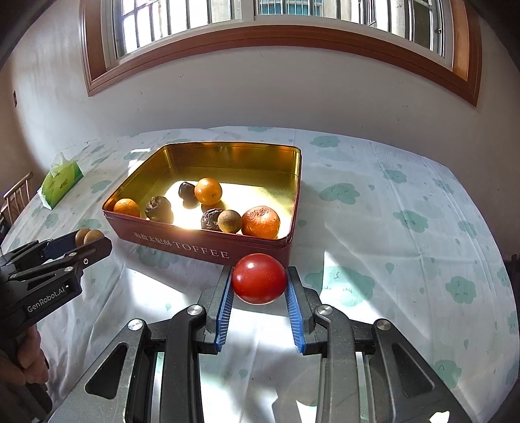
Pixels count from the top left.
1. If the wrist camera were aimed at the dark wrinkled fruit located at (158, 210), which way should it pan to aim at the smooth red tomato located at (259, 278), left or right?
right
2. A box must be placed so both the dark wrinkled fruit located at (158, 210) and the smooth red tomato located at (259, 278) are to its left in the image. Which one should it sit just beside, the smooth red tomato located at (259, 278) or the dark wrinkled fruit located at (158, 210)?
the smooth red tomato
